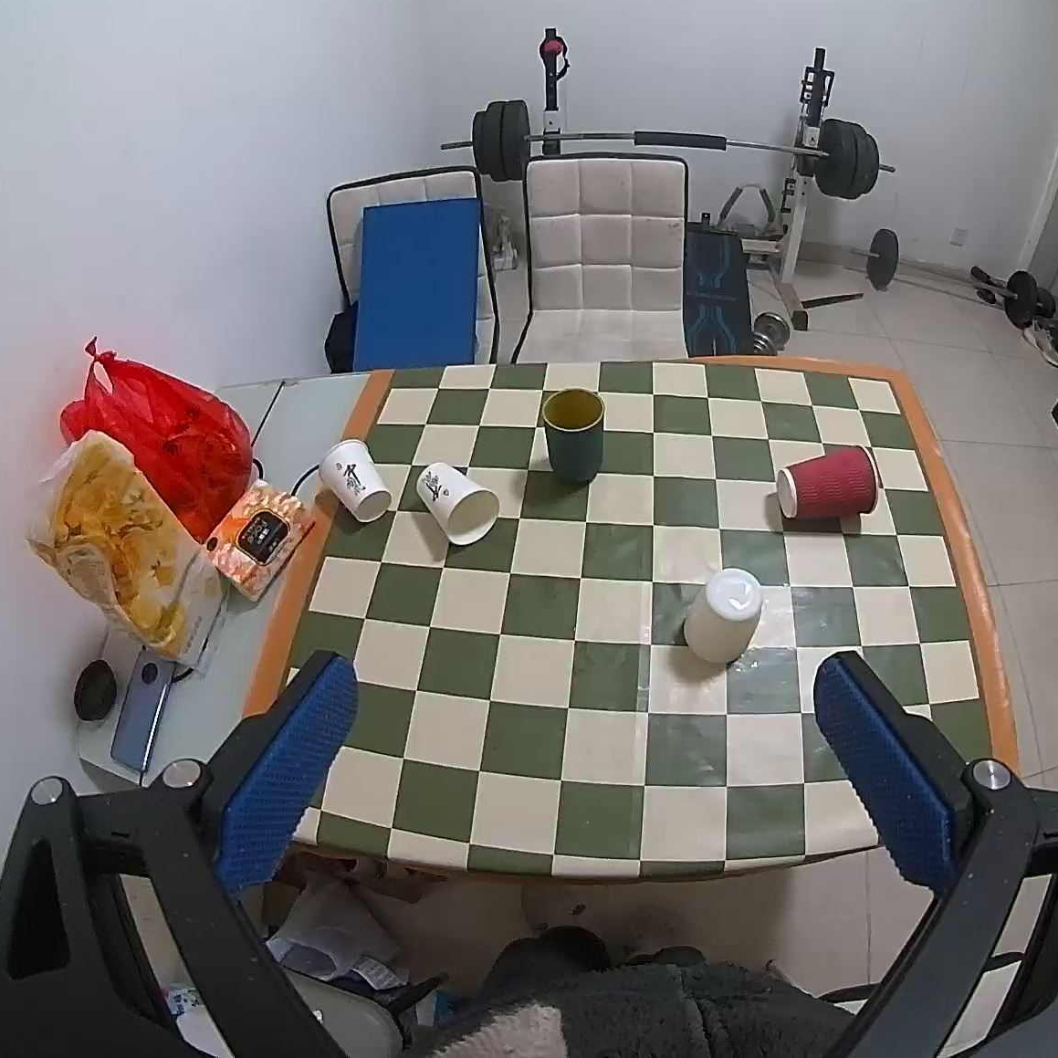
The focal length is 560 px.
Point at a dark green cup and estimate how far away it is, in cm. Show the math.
Location: (573, 435)
Edge pixels: (569, 485), (573, 387)
Apparent size = sqrt((573 - 569)**2 + (485 - 387)**2) = 98 px
Real size ~ 12.1 cm
Distance = focal length * real size / apparent size = 560 * 12.1 / 98 = 69.1 cm
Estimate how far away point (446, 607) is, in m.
0.609
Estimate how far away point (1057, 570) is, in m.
1.363
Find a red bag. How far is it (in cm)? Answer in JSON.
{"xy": [160, 427], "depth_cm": 57.6}
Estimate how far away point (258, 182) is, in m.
0.884
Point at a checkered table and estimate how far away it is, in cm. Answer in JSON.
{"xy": [579, 748], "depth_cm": 51.0}
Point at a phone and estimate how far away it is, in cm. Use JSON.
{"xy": [141, 717], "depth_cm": 49.7}
